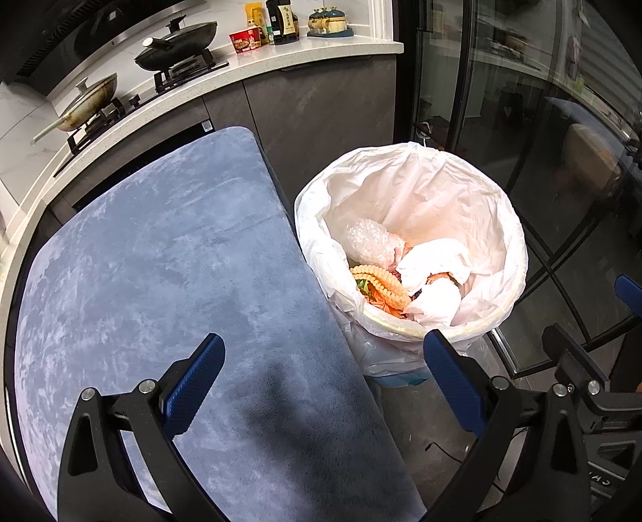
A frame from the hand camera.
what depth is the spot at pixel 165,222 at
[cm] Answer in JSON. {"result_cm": 26.5}
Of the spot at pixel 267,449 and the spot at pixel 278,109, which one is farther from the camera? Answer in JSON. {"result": "spot at pixel 278,109"}
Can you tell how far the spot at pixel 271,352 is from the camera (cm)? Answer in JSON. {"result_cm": 17.6}
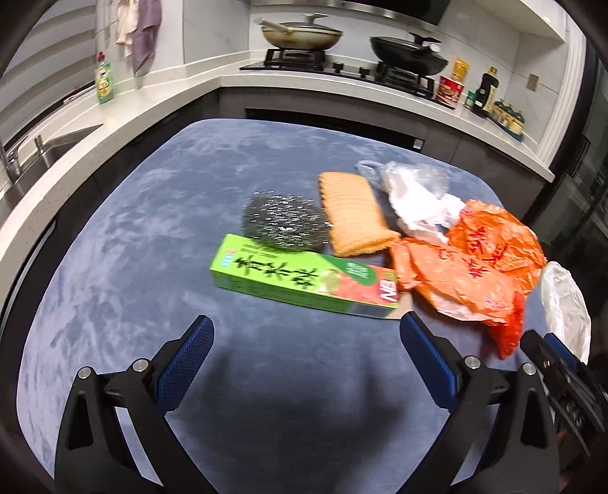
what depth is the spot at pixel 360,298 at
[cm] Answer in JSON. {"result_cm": 16.8}
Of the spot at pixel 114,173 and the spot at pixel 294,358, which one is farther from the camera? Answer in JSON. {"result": "spot at pixel 114,173"}
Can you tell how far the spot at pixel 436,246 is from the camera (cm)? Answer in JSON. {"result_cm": 20.6}
